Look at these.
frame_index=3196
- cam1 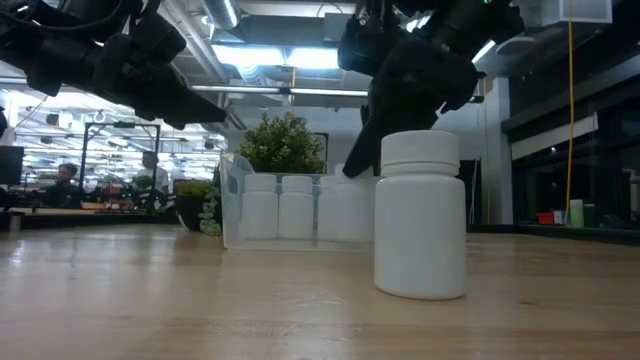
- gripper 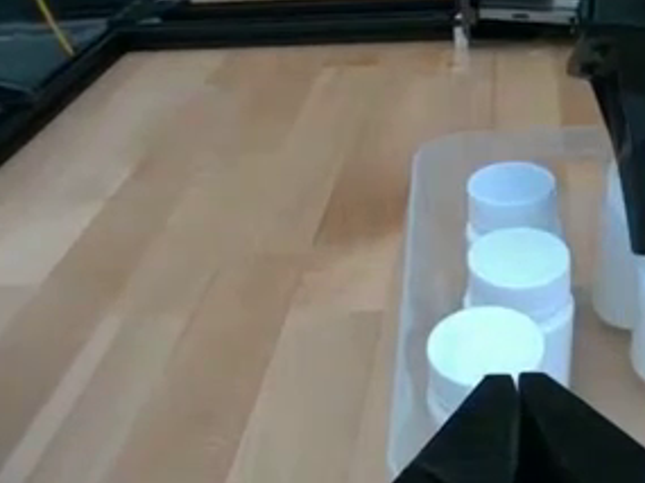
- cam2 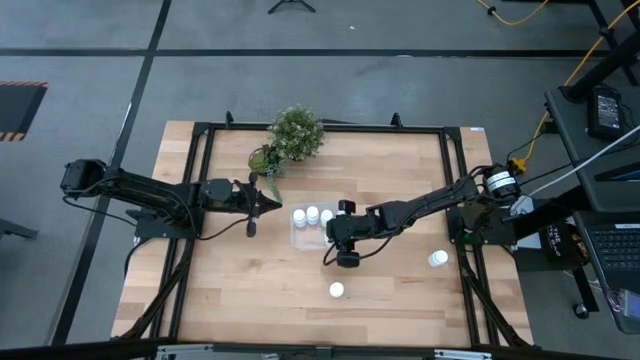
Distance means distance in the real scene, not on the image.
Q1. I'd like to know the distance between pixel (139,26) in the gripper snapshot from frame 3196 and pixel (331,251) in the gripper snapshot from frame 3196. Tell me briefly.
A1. My estimate is 16.3 inches.

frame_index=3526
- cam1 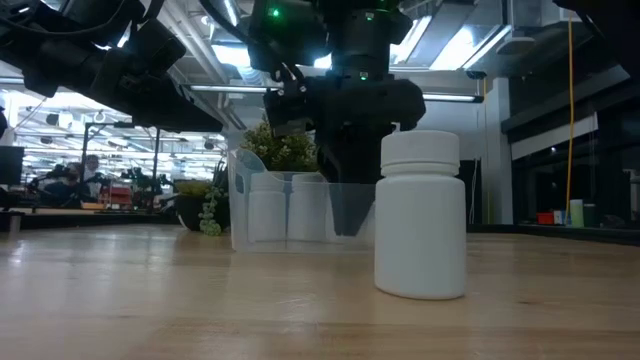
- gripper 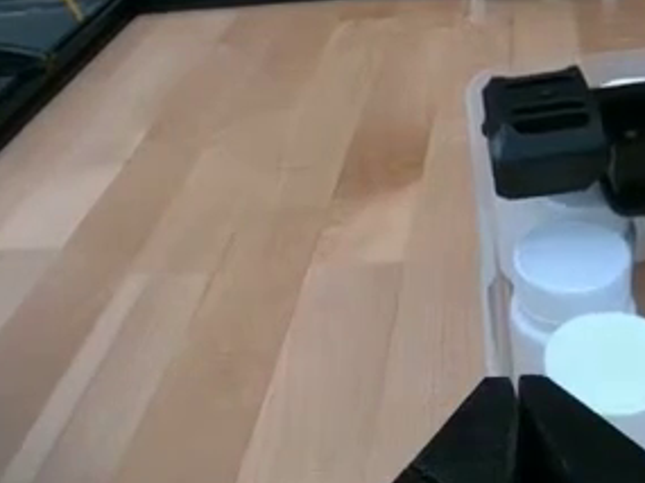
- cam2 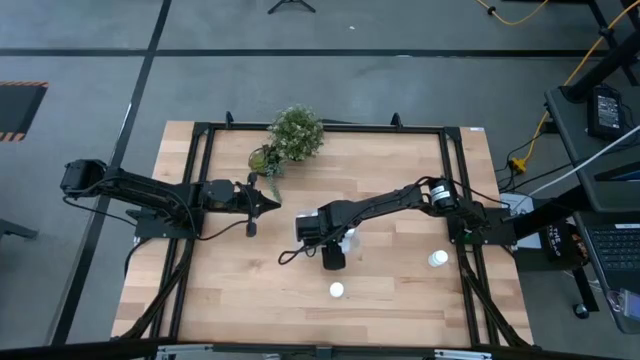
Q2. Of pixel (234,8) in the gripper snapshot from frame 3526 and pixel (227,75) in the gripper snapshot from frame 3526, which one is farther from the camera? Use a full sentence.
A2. Pixel (234,8) in the gripper snapshot from frame 3526 is the farther one.

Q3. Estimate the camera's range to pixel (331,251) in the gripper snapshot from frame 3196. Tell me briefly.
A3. It's about 15.8 inches away.

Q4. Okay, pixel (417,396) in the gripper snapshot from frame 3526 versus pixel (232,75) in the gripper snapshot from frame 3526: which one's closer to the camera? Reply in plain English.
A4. Pixel (417,396) in the gripper snapshot from frame 3526, by the look of it.

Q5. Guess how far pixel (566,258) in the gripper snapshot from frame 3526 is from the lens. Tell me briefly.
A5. About 8.6 inches from the camera.

